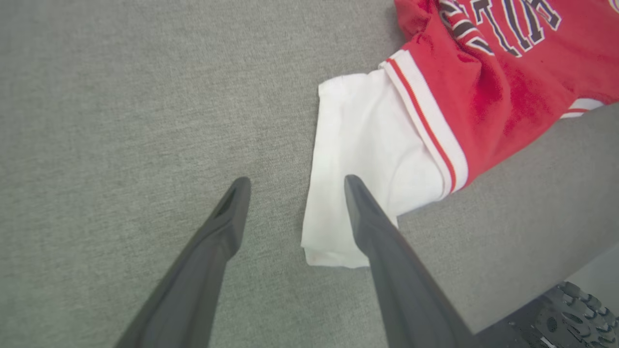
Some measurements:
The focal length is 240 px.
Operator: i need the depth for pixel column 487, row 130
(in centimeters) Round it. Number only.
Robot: 14
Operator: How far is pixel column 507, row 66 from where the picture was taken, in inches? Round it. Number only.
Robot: 7
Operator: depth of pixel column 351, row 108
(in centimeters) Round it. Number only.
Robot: 16
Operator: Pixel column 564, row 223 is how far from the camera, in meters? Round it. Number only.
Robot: 0.19
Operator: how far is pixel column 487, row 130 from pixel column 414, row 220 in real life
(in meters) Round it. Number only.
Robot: 0.07
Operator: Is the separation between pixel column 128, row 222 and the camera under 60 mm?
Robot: No
